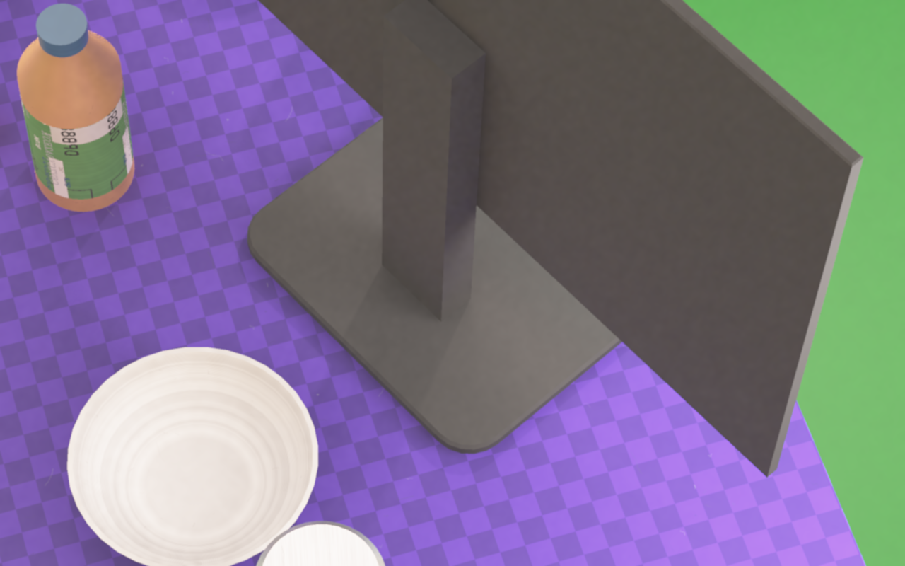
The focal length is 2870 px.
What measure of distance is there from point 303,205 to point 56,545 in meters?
0.273

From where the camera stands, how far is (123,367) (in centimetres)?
177.2

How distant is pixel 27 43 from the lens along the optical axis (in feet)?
6.199

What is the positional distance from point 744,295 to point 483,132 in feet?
0.686

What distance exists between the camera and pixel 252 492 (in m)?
1.727

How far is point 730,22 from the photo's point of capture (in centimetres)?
297.7

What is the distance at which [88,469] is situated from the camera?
1.708 m

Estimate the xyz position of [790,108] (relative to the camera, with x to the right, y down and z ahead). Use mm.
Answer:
(158, -81, 1343)

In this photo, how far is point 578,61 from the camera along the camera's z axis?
1.479m

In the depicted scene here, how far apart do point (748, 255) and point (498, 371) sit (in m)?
0.332

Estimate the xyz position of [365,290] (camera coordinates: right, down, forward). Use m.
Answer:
(-0.054, 0.005, 1.792)

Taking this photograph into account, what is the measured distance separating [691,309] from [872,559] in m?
1.179

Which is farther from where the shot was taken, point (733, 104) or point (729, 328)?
point (729, 328)

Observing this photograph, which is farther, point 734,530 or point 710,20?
point 710,20

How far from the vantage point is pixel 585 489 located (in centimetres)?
173.8

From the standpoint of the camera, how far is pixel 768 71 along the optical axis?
9.674 feet

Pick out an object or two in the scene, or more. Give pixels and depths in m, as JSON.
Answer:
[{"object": "monitor", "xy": [586, 186], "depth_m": 1.564}]
